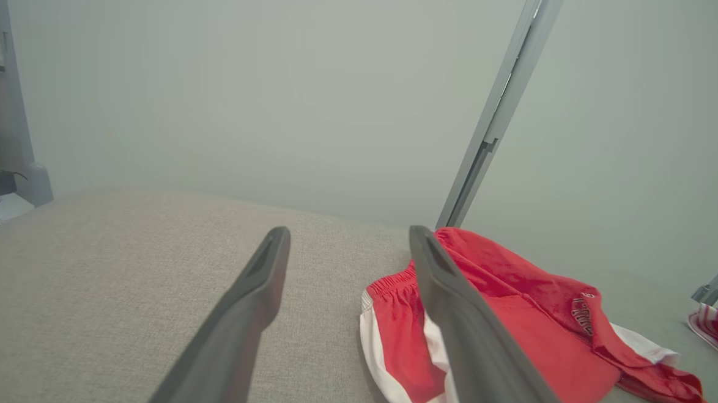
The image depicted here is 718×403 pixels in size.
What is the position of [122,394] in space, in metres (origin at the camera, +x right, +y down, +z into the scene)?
(-0.147, 0.119, 0.173)

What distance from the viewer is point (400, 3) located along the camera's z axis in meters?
0.59

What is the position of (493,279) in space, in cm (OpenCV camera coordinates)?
(14.8, 8.6, 32.9)

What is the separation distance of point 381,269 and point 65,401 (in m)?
0.28

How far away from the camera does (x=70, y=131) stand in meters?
0.61

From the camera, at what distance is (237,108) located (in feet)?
2.07

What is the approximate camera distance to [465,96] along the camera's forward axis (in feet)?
2.21

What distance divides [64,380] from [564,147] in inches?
36.48

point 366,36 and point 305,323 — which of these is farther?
point 366,36

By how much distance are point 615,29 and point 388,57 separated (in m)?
0.49

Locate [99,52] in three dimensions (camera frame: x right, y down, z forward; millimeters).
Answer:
(-491, -284, 553)

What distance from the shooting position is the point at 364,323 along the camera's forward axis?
0.24 m

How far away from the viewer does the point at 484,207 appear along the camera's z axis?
80.2cm

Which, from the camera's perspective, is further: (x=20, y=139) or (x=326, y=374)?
(x=20, y=139)

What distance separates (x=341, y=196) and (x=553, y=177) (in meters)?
0.54

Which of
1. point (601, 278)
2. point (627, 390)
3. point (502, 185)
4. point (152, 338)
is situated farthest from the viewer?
point (502, 185)

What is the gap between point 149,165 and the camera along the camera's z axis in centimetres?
66.1

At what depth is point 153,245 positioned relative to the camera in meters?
0.30

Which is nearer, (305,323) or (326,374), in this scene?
(326,374)

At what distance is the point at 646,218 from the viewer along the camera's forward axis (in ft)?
2.76

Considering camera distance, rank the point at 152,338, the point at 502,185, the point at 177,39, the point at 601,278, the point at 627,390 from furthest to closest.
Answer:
the point at 502,185 > the point at 177,39 > the point at 601,278 > the point at 627,390 > the point at 152,338

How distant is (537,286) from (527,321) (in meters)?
0.06

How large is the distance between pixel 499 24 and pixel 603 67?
269mm
